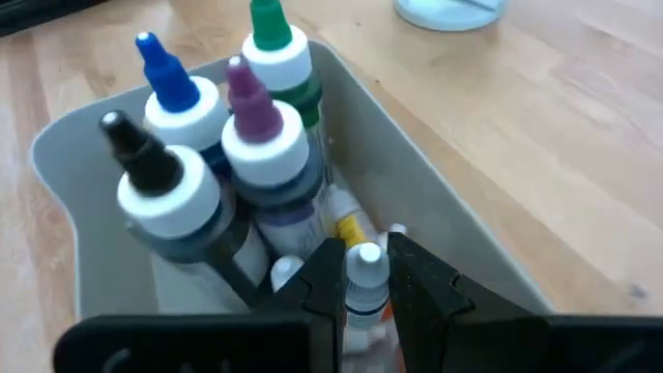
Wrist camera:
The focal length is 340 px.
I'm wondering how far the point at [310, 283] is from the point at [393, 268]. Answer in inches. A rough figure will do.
1 inch
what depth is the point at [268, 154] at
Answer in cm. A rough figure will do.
10 centimeters
